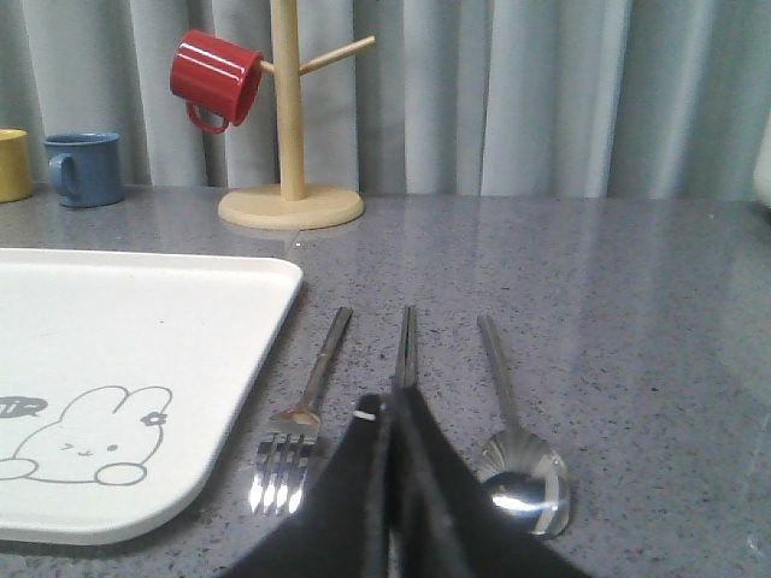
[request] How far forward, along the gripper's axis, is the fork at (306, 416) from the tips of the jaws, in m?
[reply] 0.143 m
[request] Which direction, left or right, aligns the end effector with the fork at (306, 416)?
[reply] left
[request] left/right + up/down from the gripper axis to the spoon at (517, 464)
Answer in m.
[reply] 0.054 m right, 0.094 m down
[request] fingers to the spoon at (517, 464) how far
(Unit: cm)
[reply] 15.7 cm
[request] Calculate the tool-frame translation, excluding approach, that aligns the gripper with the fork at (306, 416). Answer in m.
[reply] 0.040 m left, 0.091 m down
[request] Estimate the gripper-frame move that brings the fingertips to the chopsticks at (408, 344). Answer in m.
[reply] 0.012 m right, 0.092 m down, 0.219 m forward
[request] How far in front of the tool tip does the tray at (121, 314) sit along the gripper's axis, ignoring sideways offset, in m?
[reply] 0.251 m
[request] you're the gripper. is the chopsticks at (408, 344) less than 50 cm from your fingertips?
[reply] yes
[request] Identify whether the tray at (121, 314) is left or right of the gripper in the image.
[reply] left
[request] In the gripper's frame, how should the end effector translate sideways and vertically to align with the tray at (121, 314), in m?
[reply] 0.173 m left, 0.088 m down
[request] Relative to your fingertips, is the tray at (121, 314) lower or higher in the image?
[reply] higher
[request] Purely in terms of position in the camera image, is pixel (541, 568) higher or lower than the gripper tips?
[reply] lower
